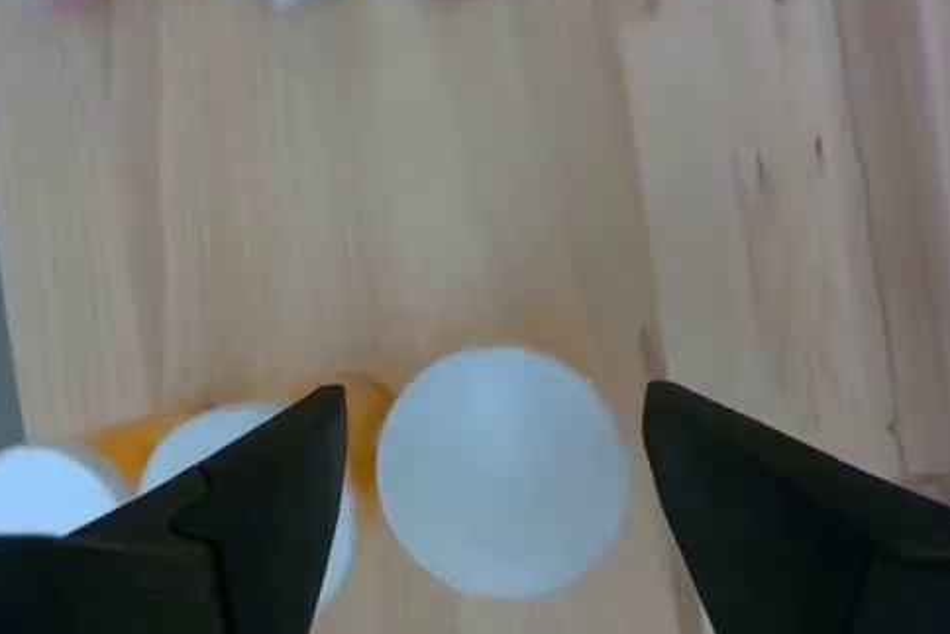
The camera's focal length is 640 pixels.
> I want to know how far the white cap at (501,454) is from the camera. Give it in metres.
Along the camera's viewing axis, the white cap at (501,454) is 0.112 meters out.
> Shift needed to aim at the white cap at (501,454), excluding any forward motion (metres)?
The gripper is lined up with the white cap at (501,454) once it moves 0.001 meters right and 0.008 meters down.
